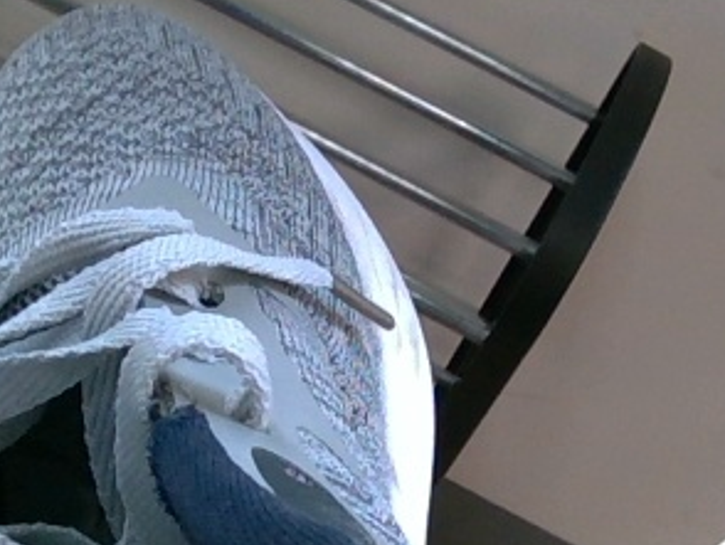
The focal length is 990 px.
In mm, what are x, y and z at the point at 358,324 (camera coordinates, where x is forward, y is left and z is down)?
(149, 1, 8)

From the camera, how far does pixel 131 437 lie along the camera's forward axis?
0.083 m

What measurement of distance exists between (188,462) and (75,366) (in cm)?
2.6

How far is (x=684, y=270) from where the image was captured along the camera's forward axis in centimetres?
50.3

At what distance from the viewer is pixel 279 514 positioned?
0.239 feet

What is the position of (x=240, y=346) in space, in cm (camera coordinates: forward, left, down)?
(9.5, 1.2, 0.7)

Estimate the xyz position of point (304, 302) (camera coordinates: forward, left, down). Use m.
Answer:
(0.136, 0.008, 0.004)

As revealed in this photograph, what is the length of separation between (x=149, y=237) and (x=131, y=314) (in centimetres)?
2.4

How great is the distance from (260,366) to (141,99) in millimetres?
95

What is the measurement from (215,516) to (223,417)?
0.014 metres

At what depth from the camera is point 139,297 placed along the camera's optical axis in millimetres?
105

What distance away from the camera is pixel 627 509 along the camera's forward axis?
25.66 inches

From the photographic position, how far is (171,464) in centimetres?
7.6

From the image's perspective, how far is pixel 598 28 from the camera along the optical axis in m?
0.445

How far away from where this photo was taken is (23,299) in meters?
0.118

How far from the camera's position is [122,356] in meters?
0.094

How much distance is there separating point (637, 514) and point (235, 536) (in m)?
0.630

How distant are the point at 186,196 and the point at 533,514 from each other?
58.5 centimetres
